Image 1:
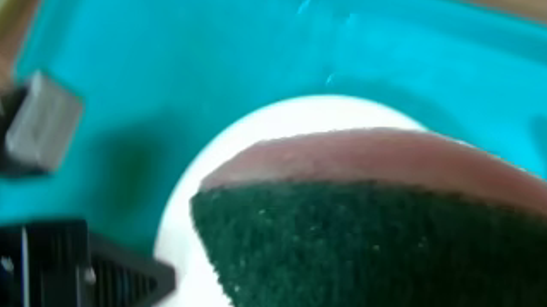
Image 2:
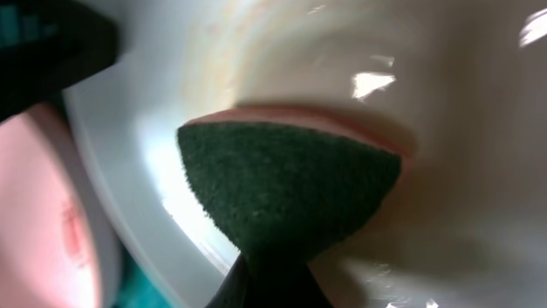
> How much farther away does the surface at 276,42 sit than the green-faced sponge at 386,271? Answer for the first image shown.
10.9 in
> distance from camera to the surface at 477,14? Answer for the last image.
2.5 in
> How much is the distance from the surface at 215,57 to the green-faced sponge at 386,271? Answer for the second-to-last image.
12.0 in
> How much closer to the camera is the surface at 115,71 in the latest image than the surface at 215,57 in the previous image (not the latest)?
9.6 in
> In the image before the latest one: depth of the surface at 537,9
11.0 in
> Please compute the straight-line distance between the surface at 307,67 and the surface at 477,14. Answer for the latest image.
1.7 in
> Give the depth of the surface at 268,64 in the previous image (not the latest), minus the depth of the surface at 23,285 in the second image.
4.9 in
